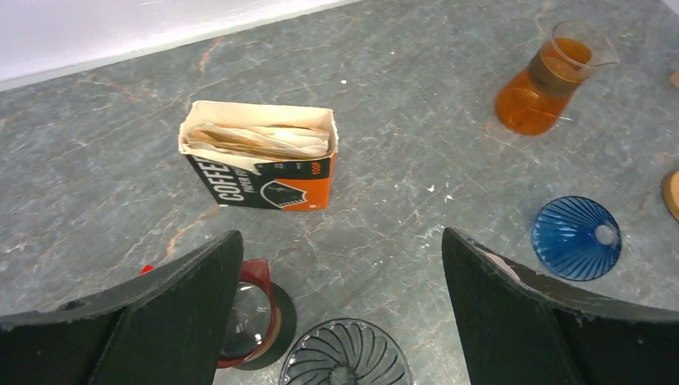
1. sideways move needed to align with the orange box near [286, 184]?
About 2.2 inches to the left, I think.
2. Estimate how much forward motion is left before the fingertips draw even with the orange box.
Roughly 6.0 inches ahead of the tips.
